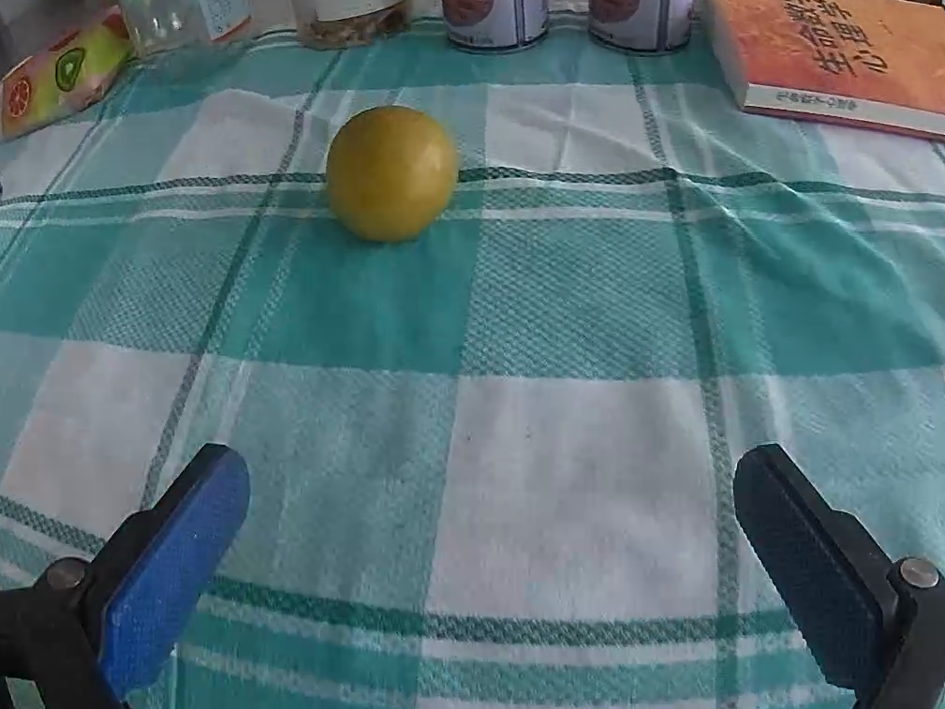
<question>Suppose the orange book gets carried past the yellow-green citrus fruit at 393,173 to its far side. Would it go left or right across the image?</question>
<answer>left</answer>
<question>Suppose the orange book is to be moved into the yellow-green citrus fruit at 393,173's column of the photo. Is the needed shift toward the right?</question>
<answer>no</answer>
